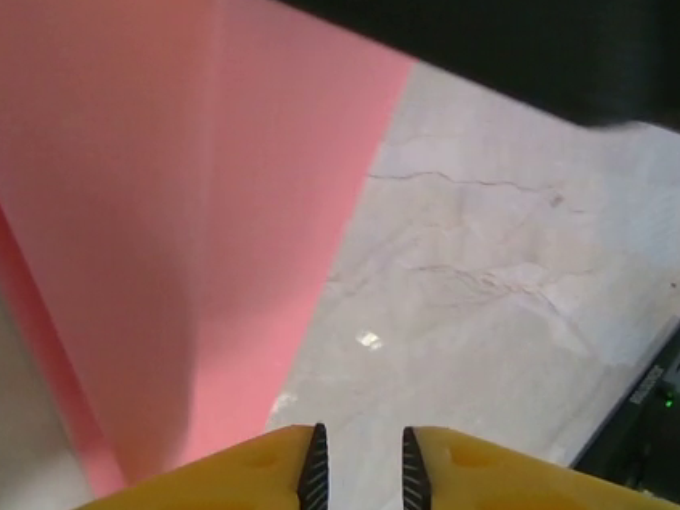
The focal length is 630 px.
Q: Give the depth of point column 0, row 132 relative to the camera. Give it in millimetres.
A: Around 76 mm.
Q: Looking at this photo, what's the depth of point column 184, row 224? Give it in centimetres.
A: The depth is 10.0 cm.
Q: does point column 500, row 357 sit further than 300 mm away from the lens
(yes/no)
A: No.
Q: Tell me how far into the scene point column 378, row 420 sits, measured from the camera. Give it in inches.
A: 6.4 in, roughly.
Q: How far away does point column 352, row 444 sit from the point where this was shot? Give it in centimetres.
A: That's 15.7 cm.
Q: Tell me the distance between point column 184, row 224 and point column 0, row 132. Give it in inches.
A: Just about 1.2 in.
